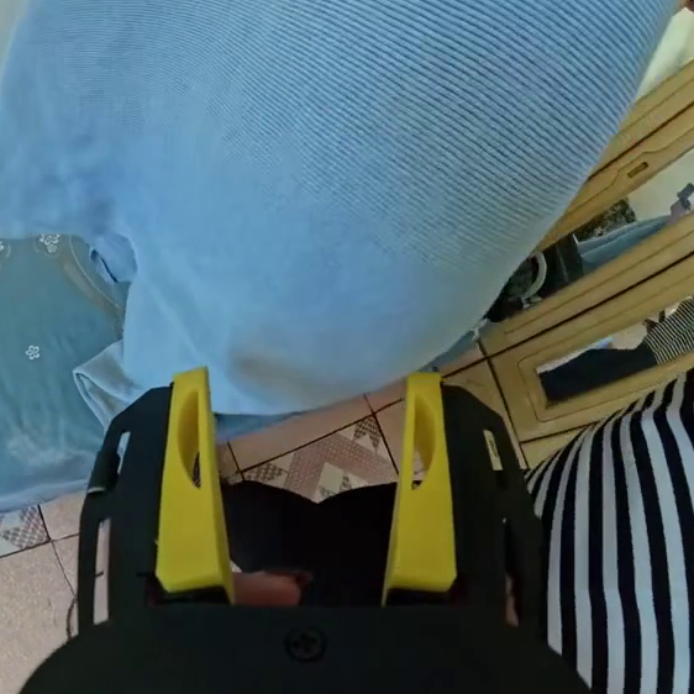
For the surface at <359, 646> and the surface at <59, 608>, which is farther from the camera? The surface at <59, 608>
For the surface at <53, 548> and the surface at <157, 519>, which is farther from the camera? The surface at <53, 548>
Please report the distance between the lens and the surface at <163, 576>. 53 millimetres
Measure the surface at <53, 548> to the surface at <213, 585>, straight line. 759 millimetres
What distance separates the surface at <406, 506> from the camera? 73 millimetres
